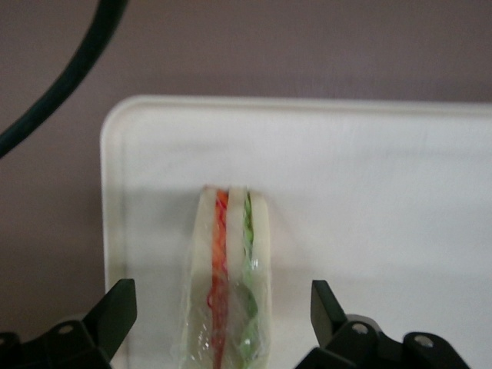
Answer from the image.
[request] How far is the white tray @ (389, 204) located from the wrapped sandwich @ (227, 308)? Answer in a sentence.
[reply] The distance is about 13.6 centimeters.
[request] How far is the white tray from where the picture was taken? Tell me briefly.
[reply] About 21.7 centimeters from the camera.
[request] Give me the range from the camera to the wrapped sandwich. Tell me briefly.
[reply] Close to 18.7 centimeters.
